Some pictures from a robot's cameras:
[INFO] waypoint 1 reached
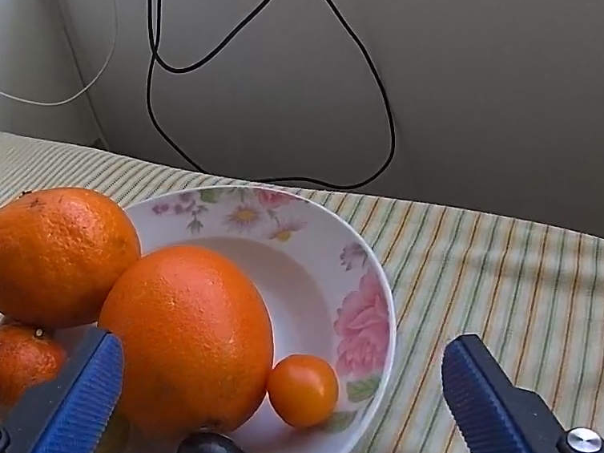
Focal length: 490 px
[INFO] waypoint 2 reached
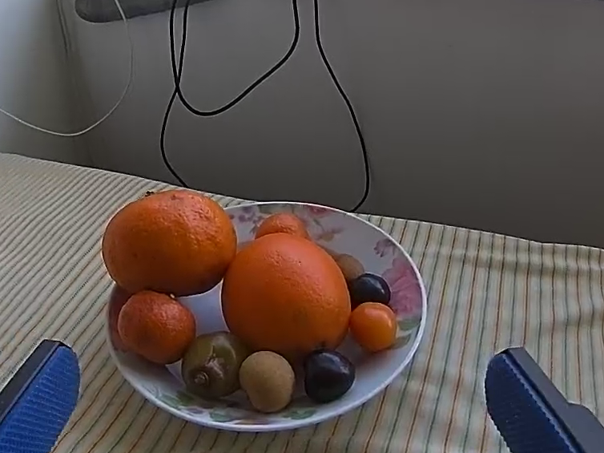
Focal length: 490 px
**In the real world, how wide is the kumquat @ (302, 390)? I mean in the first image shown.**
That'd be about 0.9 inches.

